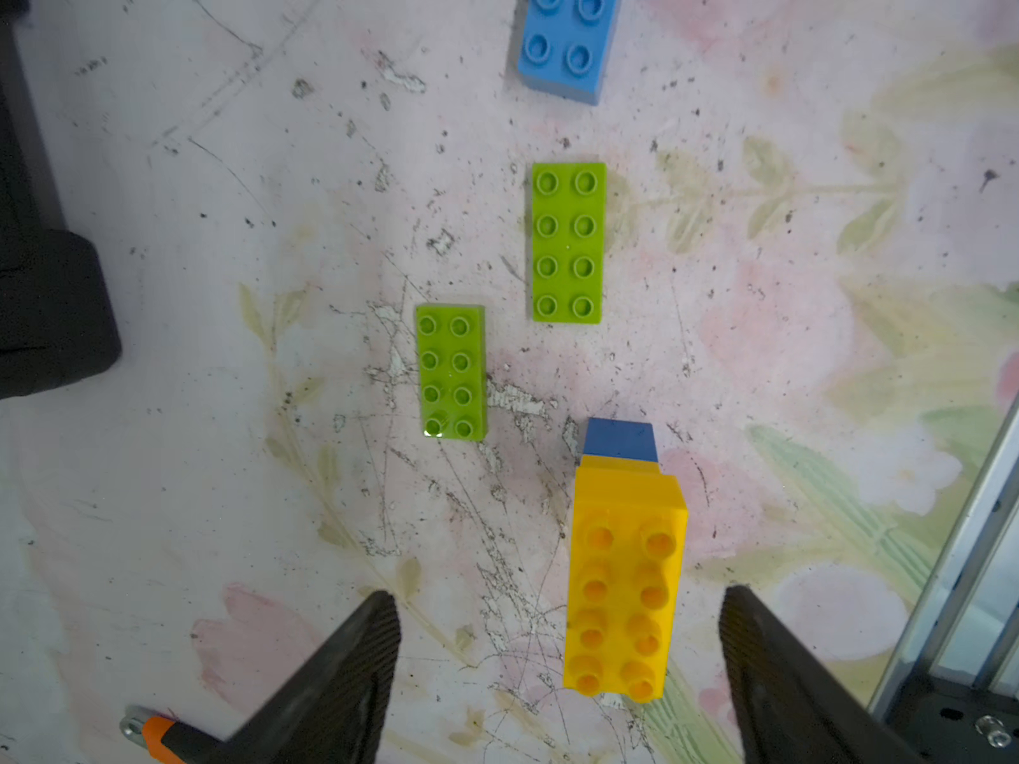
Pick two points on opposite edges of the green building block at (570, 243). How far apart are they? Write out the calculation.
True size ≈ 3.1 cm
Edges: (532, 243), (603, 243)
Size in pixels = 603 - 532 = 71 px
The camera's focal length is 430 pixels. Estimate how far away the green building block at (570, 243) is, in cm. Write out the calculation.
Distance = focal length × true size / size in pixels = 430 × 3.1 / 71 = 18.8 cm
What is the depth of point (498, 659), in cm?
26.6
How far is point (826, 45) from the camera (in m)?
0.165
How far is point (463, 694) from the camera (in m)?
0.278
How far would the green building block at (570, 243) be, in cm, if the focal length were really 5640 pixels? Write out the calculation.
Distance = focal length × true size / size in pixels = 5640 × 3.1 / 71 = 246.3 cm
